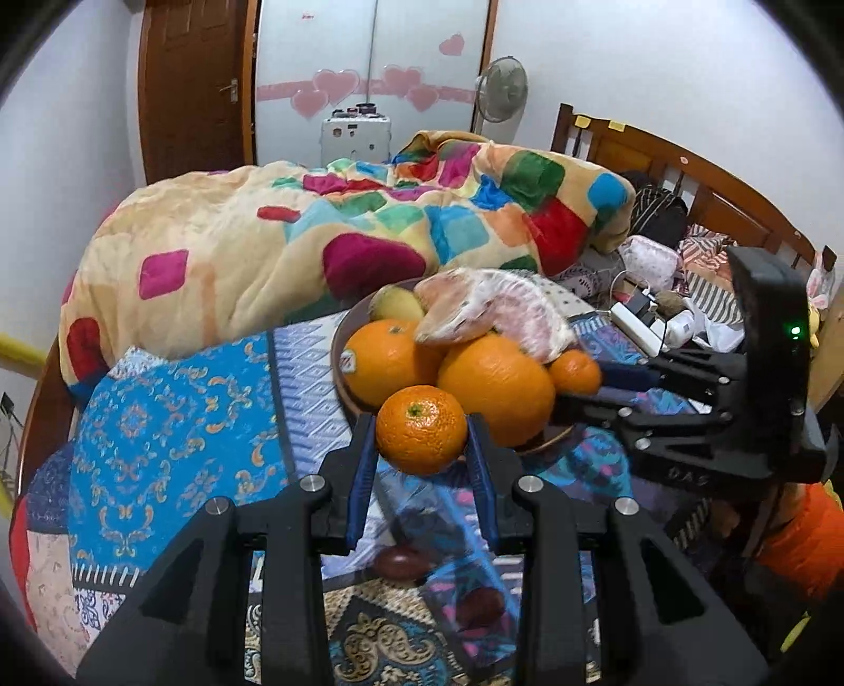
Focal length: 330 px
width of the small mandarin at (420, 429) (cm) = 3
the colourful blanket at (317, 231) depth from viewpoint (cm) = 42
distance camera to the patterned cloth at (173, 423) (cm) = 18
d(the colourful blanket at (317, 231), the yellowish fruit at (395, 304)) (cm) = 25
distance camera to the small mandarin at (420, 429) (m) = 0.11
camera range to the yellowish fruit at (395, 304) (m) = 0.24
